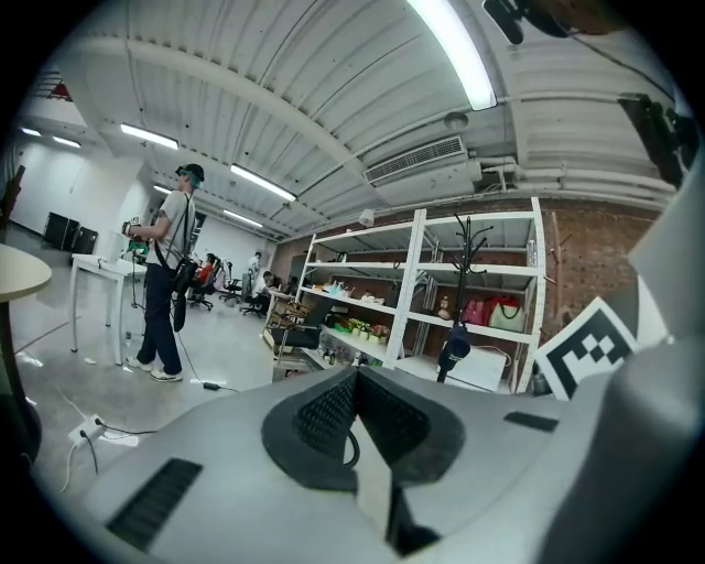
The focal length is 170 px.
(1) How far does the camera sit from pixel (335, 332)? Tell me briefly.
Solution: 1.96 m.
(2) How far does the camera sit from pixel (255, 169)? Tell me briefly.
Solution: 2.53 m.
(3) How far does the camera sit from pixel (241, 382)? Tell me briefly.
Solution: 1.26 m.
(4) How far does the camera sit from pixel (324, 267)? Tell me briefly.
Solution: 2.56 m.
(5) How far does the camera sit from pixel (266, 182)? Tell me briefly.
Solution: 2.32 m.
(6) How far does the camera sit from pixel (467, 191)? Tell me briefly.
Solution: 1.66 m.
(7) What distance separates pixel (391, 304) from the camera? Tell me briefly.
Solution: Around 1.54 m.
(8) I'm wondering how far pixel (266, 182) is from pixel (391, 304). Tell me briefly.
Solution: 2.74 m
